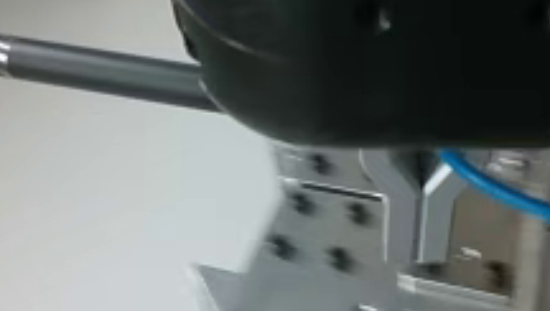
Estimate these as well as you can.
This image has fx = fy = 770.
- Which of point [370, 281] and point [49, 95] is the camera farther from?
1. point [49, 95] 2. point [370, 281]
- 1
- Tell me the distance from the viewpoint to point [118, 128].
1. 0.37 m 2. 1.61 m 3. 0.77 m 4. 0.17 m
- 2
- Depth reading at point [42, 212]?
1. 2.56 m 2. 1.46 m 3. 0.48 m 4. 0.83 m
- 2
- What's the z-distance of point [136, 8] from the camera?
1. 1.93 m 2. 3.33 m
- 1
